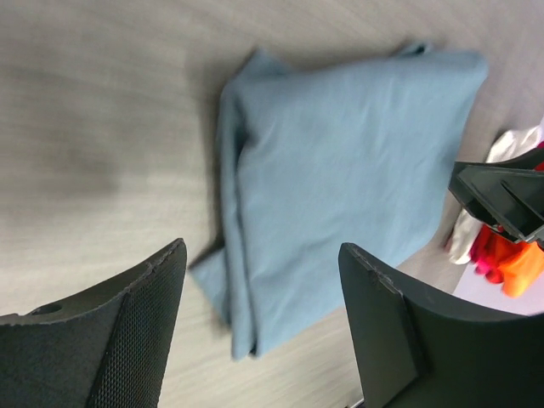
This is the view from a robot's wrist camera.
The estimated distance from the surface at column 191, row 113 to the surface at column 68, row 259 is 9.4 cm.
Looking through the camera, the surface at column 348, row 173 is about 24.7 cm away.
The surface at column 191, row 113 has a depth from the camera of 17.0 cm.
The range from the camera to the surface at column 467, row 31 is 31.4 cm.
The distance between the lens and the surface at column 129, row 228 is 17.4 cm.
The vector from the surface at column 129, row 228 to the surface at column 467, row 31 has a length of 34.5 cm.
